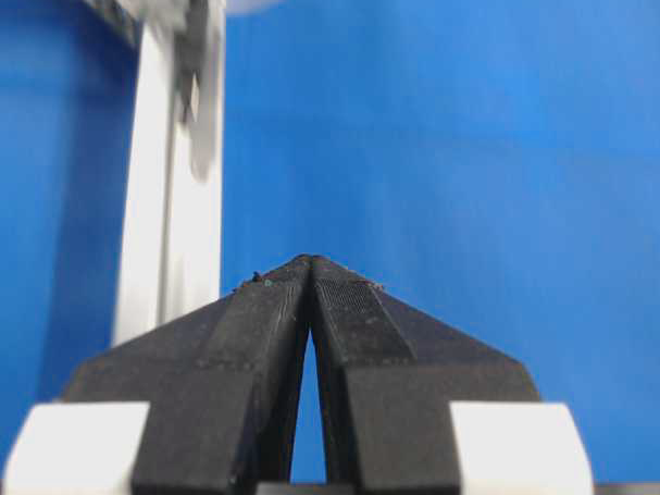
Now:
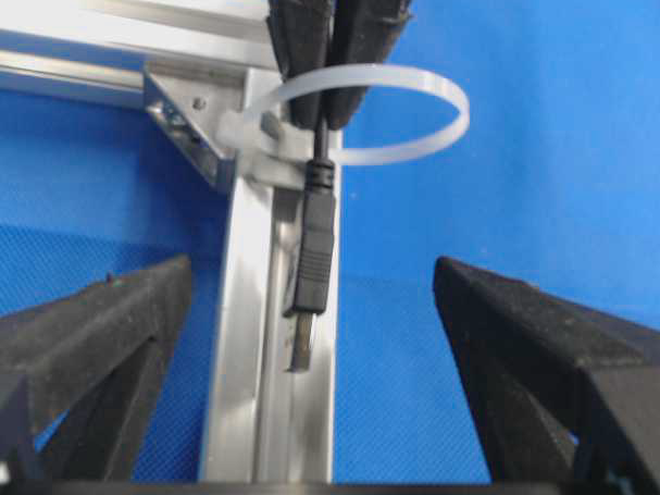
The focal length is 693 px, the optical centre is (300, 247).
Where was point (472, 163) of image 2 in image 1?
[334, 39]
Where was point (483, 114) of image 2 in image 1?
[343, 6]
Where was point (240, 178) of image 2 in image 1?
[147, 26]
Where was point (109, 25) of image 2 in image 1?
out of view
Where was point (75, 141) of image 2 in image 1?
[23, 22]
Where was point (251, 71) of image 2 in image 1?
out of view
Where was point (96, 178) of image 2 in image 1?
[41, 47]
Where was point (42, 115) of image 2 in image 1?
out of view
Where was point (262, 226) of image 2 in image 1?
[164, 56]
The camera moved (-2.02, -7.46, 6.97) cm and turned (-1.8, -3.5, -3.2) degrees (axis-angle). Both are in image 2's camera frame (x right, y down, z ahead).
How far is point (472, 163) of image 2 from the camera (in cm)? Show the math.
Match in image 1: (334, 39)
Lens distortion: small
With the camera's turn undone = (334, 39) rotated by (1.8, 3.5, 3.2) degrees = (390, 17)
Shift in y = 17 - 163 = -146 px
Pixels from centre = 17 - 247 = -230 px
Depth = (focal length · move down - pixels from centre · move ahead) / shift = (693 · (-7.46) - (-230) · 6.97) / (-146) = (-5169.78 - (-1603.1)) / (-146) = -3566.68 / (-146) = 24.4 cm
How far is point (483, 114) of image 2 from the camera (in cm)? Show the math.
Match in image 1: (343, 6)
Lens distortion: small
With the camera's turn undone = (343, 6) rotated by (1.8, 3.5, 3.2) degrees = (401, -16)
Shift in y = -16 - 114 = -130 px
Pixels from centre = -16 - 247 = -263 px
Depth = (focal length · move down - pixels from centre · move ahead) / shift = (693 · (-7.46) - (-263) · 6.97) / (-130) = (-5169.78 - (-1833.11)) / (-130) = -3336.67 / (-130) = 25.7 cm
